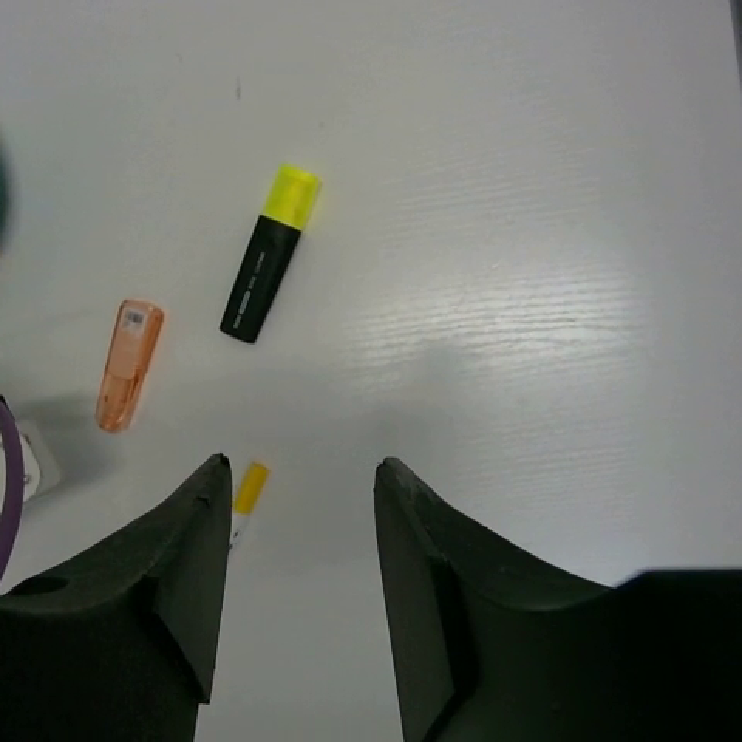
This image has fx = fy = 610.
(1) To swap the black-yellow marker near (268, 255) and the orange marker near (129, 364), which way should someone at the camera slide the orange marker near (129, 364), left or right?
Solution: right
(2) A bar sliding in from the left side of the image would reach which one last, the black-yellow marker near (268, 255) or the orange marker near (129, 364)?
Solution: the black-yellow marker
